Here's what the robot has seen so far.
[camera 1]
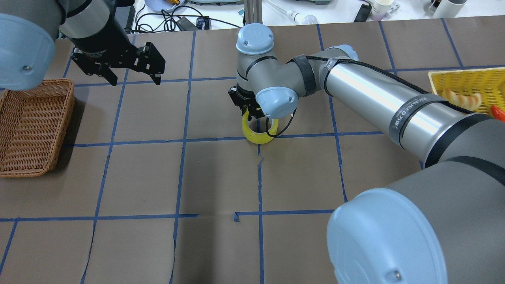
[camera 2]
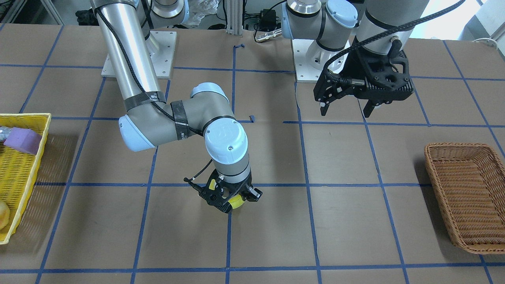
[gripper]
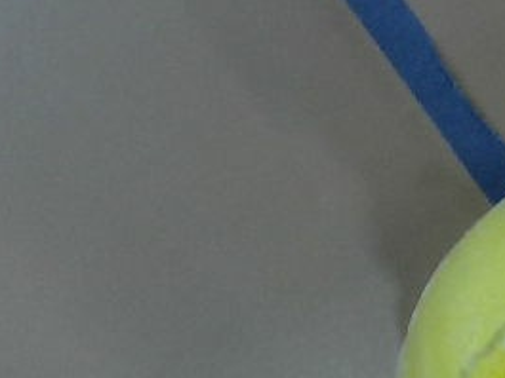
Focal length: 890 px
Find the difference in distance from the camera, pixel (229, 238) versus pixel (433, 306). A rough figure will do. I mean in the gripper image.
29 millimetres
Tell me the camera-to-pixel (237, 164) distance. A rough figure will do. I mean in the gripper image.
195 millimetres
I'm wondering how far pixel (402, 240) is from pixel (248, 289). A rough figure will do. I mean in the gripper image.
37 millimetres
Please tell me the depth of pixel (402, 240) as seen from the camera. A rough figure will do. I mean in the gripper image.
190 millimetres
